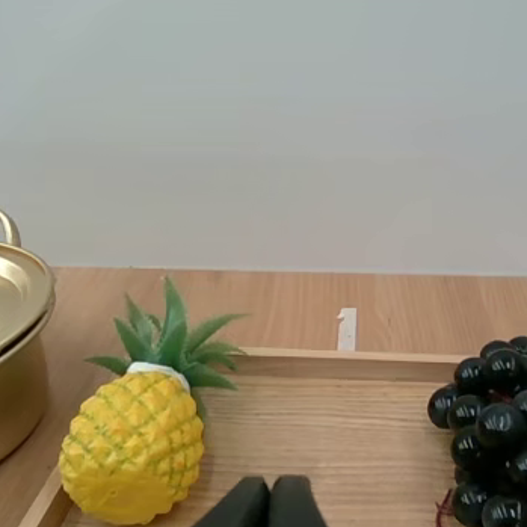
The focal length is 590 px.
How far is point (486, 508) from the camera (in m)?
0.227
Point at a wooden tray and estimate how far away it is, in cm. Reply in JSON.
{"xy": [332, 417], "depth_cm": 32.2}
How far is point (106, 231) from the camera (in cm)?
47.3
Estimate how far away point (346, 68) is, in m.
0.396
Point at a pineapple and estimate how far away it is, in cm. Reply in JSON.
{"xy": [132, 450], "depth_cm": 22.8}
